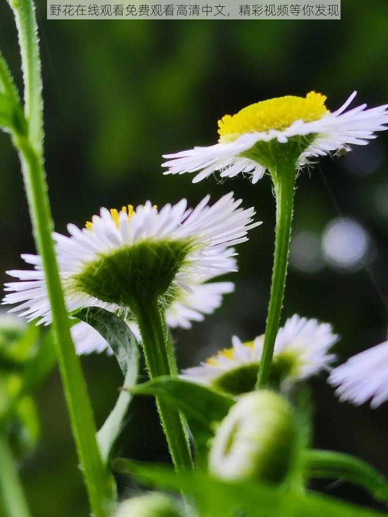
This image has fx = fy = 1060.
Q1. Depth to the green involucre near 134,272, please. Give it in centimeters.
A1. 7.5

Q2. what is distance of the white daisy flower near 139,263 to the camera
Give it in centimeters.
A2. 7.5

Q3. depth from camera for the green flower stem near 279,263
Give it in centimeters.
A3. 6.9

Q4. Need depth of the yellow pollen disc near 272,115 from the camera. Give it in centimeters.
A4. 8.6

